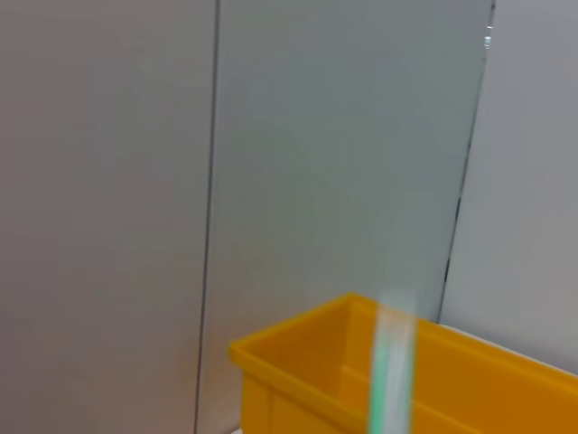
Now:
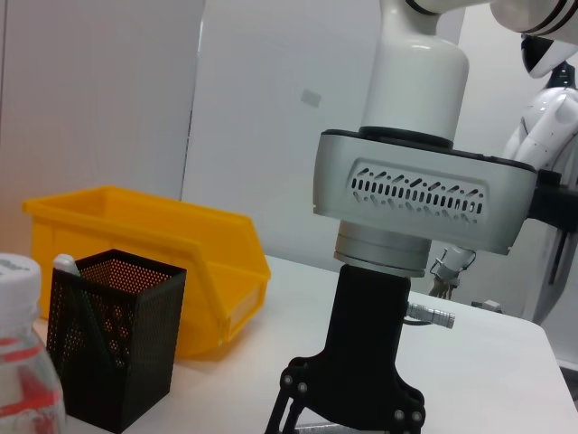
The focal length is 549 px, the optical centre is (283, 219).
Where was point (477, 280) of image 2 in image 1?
out of view
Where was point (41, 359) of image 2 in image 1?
out of view
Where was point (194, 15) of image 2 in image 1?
[481, 29]
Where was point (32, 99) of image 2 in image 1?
[256, 181]
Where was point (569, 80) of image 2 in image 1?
out of view
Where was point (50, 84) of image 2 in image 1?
[280, 157]
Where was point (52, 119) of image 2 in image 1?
[283, 204]
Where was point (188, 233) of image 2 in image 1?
[479, 396]
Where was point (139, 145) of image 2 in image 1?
[397, 217]
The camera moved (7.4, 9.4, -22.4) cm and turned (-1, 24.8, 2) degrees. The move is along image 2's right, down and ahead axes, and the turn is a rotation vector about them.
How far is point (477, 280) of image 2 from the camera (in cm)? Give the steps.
Match in image 1: out of view, so can't triangulate
Depth by eye ≈ 252.6 cm
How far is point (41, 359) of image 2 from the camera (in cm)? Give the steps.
Match in image 1: out of view, so can't triangulate
Depth by eye ≈ 21.7 cm
